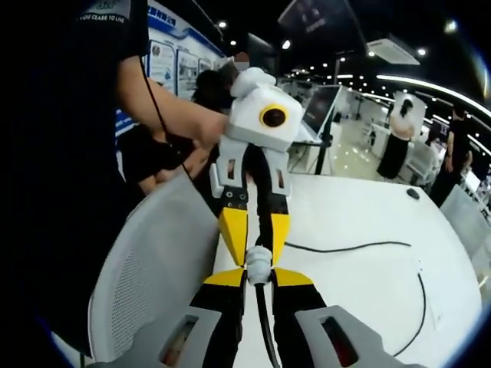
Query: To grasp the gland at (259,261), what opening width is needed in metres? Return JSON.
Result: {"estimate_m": 0.020}
